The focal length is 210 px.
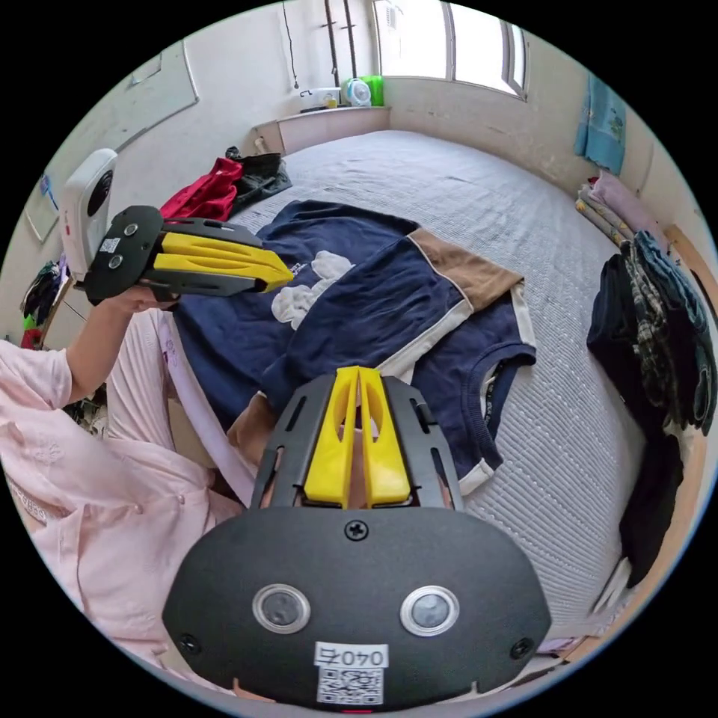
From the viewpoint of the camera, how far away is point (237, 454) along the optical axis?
0.238 metres

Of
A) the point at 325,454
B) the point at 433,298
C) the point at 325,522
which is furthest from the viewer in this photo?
the point at 433,298

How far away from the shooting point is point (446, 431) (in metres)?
0.211

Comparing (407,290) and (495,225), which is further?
(495,225)

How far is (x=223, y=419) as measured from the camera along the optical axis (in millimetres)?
250

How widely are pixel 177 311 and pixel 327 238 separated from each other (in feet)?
1.063

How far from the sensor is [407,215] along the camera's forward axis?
1.347 feet

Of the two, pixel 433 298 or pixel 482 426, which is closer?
pixel 482 426

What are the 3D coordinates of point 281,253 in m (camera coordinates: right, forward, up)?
(-0.145, 0.348, 0.217)

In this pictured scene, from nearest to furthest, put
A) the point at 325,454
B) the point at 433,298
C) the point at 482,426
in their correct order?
1. the point at 325,454
2. the point at 482,426
3. the point at 433,298

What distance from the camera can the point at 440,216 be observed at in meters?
0.409

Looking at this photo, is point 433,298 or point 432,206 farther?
point 432,206

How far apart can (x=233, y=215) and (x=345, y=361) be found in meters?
0.651

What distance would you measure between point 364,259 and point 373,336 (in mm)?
169

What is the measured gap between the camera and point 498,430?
0.220 m

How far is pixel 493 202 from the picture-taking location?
45.6 centimetres

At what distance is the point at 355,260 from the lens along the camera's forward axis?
1.101 ft

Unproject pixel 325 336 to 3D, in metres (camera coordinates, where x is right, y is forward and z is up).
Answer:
(-0.040, 0.258, 0.038)

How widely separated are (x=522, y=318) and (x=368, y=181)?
2.034 ft

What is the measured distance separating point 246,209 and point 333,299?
56.8 cm

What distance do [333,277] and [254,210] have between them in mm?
465

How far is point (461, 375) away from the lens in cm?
24.4

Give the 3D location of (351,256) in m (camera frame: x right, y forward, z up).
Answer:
(-0.012, 0.341, 0.196)
